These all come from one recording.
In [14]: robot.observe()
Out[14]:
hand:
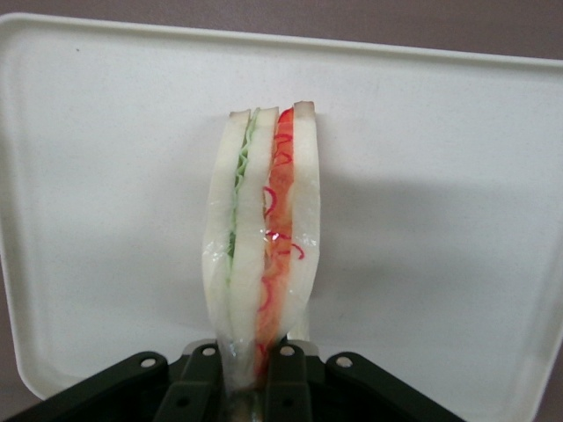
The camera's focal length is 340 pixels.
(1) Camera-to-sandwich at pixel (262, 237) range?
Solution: Seen from the camera, the sandwich at pixel (262, 237) lies at a depth of 14.1 cm.
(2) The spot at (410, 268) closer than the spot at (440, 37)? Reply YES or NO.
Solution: NO
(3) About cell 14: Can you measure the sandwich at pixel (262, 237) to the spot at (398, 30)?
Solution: Measured in 3D, the distance from the sandwich at pixel (262, 237) to the spot at (398, 30) is 14.5 cm.
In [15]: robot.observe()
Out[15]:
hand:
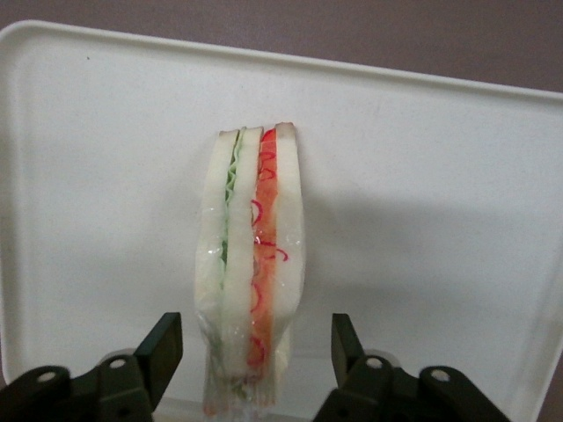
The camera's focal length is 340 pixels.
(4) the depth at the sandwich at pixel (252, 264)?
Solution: The distance between the lens and the sandwich at pixel (252, 264) is 15.5 cm.
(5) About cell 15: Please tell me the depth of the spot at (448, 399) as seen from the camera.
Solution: Relative to the camera, the spot at (448, 399) sits at a depth of 9.2 cm.
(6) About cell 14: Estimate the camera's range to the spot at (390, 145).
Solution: The spot at (390, 145) has a depth from the camera of 20.8 cm.
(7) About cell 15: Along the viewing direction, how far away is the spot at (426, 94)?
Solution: The spot at (426, 94) lies at roughly 20.2 cm from the camera.
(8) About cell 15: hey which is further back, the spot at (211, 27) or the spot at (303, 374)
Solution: When the spot at (211, 27) and the spot at (303, 374) are compared by camera distance, the farther is the spot at (303, 374).
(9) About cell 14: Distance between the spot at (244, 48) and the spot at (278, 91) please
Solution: The spot at (244, 48) and the spot at (278, 91) sit about 3.1 cm from each other.
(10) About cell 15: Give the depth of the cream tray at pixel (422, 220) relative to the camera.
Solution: Looking through the camera, the cream tray at pixel (422, 220) is about 21.8 cm away.
